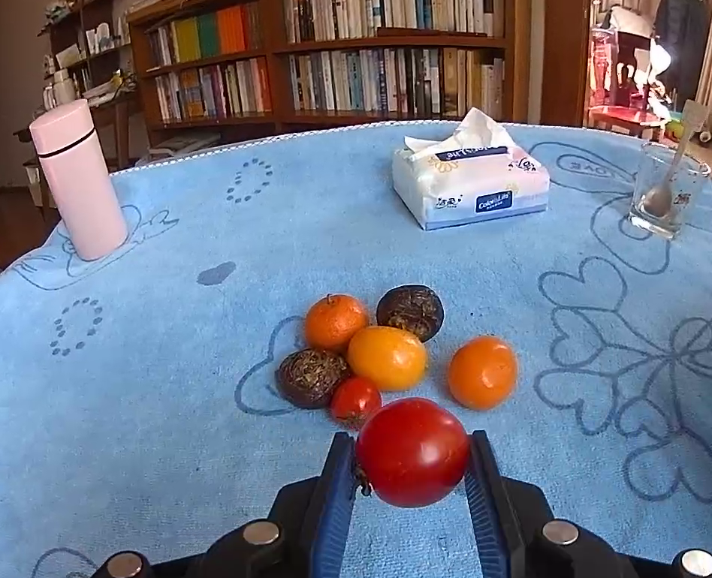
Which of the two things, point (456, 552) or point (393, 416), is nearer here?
point (393, 416)

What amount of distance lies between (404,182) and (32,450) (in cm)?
36.7

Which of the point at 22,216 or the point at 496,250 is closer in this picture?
the point at 496,250

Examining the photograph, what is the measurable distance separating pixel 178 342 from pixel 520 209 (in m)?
0.31

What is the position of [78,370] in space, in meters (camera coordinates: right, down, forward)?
(-0.199, 0.053, 0.283)

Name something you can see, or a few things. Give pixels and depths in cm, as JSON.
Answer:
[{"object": "tomato", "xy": [413, 452], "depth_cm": 10.2}]

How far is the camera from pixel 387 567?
0.17 meters

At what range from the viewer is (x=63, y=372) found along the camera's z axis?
11.05 inches

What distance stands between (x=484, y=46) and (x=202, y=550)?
4.241 feet

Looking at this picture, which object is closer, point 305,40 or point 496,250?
point 496,250

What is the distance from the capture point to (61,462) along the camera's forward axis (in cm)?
22.5

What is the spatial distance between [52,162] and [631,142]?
65.1cm

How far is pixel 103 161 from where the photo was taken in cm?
40.6

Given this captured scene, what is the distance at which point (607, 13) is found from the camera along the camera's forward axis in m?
3.62

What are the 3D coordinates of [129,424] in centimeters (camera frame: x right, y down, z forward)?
(-14.0, 7.9, 24.9)

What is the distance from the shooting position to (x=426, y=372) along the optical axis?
26.5cm

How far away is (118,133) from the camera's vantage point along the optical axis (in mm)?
1816

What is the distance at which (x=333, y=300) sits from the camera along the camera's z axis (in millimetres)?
277
